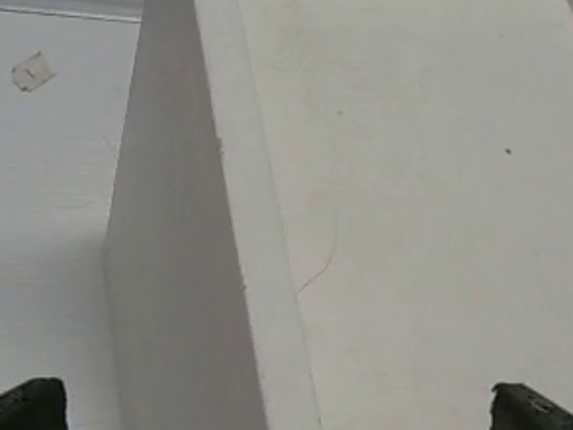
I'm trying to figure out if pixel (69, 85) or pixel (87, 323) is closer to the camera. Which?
pixel (87, 323)
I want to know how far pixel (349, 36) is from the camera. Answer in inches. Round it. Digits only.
11
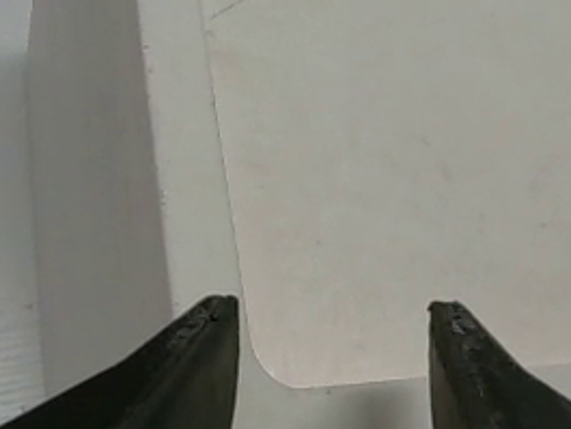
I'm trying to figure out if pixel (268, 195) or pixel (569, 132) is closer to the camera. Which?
pixel (268, 195)
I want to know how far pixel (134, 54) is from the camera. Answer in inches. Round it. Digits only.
7
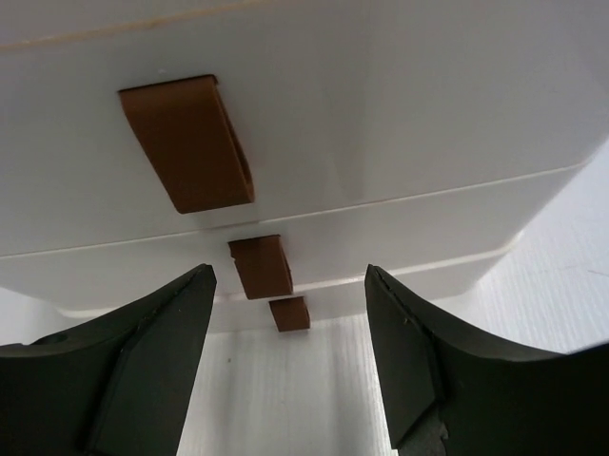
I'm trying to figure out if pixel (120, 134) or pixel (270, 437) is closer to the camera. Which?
pixel (120, 134)
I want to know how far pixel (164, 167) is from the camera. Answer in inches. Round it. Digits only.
4
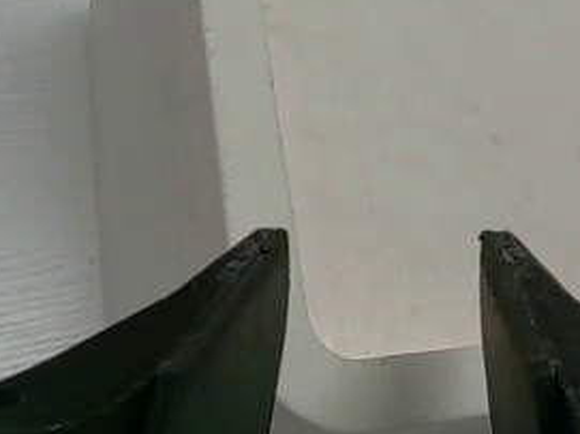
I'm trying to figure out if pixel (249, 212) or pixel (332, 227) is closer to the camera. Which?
pixel (249, 212)
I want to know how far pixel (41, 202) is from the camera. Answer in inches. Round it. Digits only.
17
